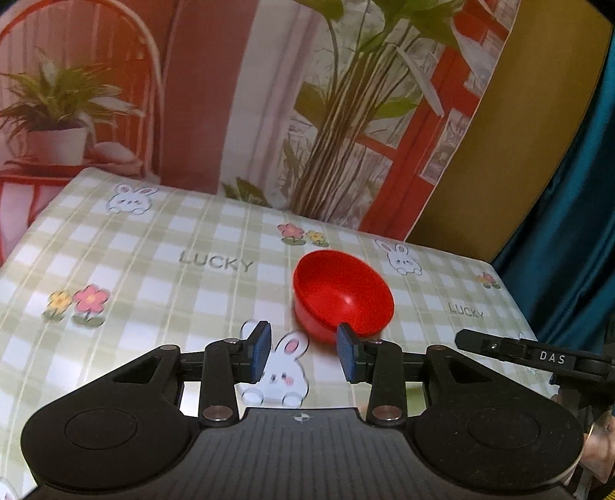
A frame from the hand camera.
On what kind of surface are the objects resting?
A table with a checked, patterned cover

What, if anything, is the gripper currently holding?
Nothing

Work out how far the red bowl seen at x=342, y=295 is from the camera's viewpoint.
351 mm

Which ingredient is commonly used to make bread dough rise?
Yeast

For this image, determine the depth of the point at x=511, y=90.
373 mm

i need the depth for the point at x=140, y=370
77 mm

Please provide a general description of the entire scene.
A black gripper is positioned above a surface with a pale checked covering decorated with rabbits, flowers and the word "LUCKY". A red, round, open container stands on it, and a partly hidden green object is visible behind the gripper. In the background are a printed backdrop showing plants and a red chair, a brown panel and a teal curtain.

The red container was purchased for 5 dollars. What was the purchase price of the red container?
5 dollars

